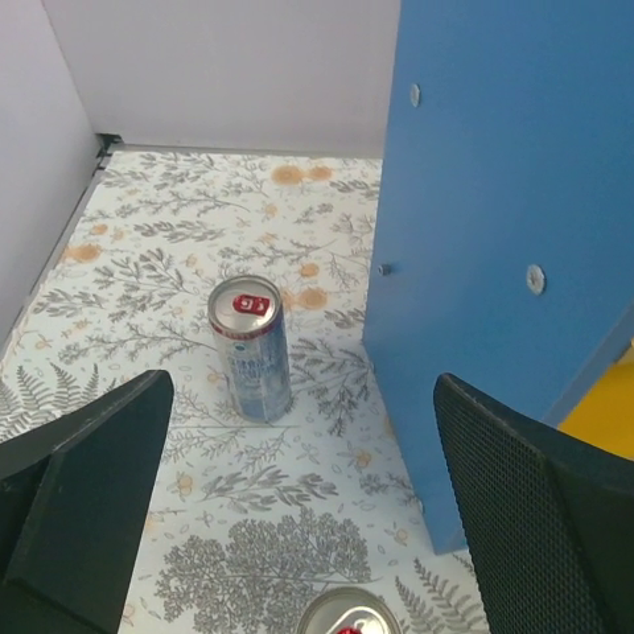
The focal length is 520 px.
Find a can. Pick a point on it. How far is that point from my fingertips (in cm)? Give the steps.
Where the fingertips would meet: at (299, 384), depth ≈ 14.9 cm
Can: at (245, 304), depth ≈ 35.5 cm
Forward = object depth − fingertip depth = 35.5 − 14.9 = 20.6 cm
Right of the fingertips ≈ -3.9 cm
Down from the fingertips ≈ -3.0 cm
Distance = √(forward² + right² + down²) = √(20.6² + (-3.9)² + (-3.0)²) = 21.2 cm
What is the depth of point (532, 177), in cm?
17.8
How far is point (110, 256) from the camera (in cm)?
57.1
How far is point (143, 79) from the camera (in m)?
0.648
